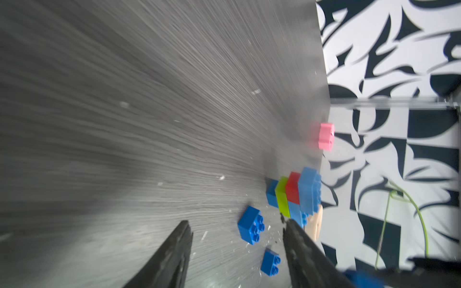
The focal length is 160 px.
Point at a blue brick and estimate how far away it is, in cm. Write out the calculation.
Location: (252, 226)
Edges: (240, 219), (262, 231)
Span in pixels = √((262 − 240)² + (231 − 219)²) = 25 px
True span ≈ 3.6 cm
Depth = focal length × true span ÷ span in pixels = 160 × 3.6 ÷ 25 = 23.0 cm
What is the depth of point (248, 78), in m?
0.20
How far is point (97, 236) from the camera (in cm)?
9.3
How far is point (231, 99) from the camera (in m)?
0.18
